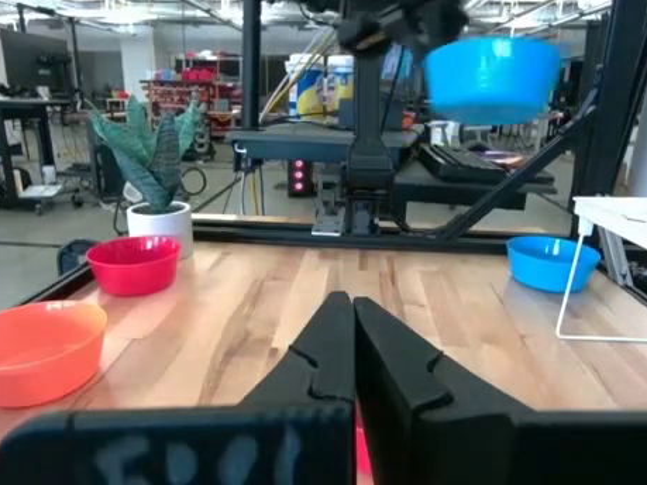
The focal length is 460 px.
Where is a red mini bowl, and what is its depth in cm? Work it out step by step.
Location: (134, 279)
Endpoints: (90, 266), (176, 266)
Span in pixels = 176 - 90 = 86 px
True span: about 8.8 cm
Distance = focal length * true span / span in pixels = 460 * 8.8 / 86 = 47.1 cm
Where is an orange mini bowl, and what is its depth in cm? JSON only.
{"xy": [19, 350], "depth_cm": 37.3}
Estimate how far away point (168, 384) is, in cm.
35.2
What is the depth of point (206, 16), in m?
3.568
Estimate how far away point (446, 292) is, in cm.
48.5
